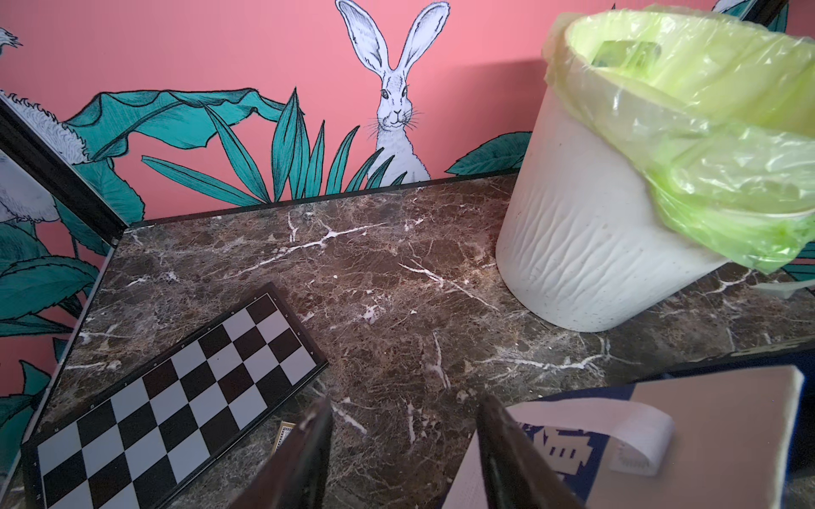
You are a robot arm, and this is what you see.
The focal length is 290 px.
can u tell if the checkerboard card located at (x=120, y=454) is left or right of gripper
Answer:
left
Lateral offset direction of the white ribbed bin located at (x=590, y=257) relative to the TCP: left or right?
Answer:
The white ribbed bin located at (x=590, y=257)? right.
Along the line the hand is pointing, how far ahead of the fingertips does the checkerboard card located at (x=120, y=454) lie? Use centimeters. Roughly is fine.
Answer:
11 centimeters.
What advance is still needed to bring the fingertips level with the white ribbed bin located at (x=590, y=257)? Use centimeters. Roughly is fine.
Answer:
Approximately 20 centimeters.
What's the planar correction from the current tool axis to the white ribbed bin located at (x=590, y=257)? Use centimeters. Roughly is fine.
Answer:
It's 20 centimeters right and 6 centimeters down in the gripper's frame.
